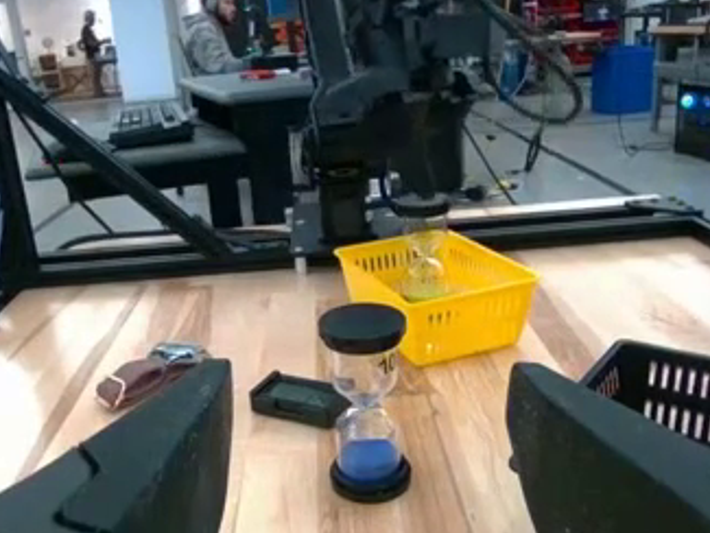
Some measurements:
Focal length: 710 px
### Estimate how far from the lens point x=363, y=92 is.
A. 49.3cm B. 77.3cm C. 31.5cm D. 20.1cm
A. 49.3cm

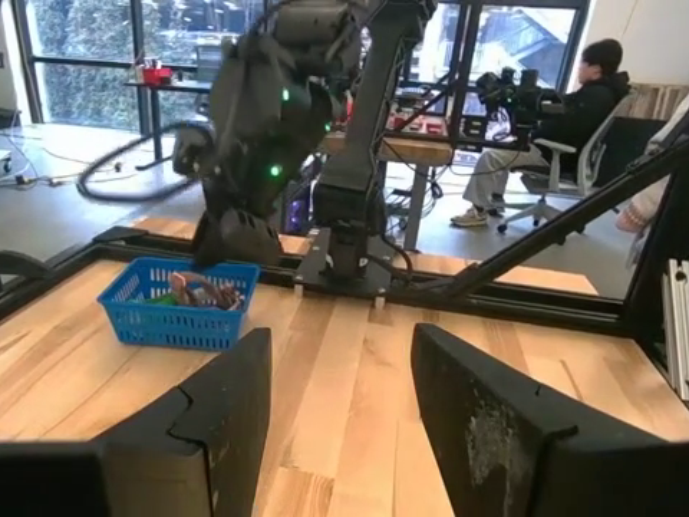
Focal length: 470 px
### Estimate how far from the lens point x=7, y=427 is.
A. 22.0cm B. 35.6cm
B. 35.6cm

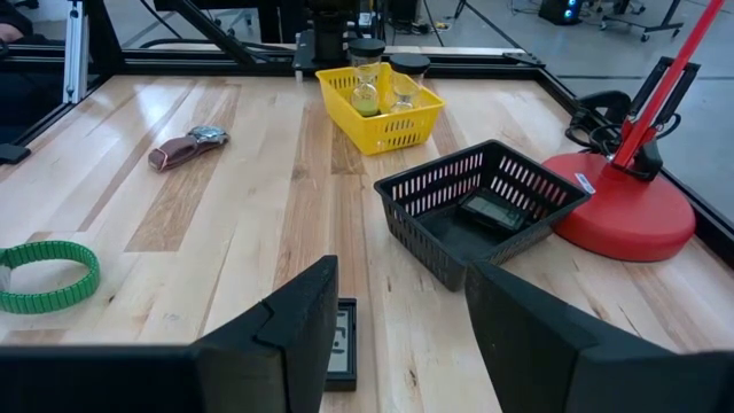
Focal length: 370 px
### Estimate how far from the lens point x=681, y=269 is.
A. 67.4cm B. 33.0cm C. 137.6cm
B. 33.0cm

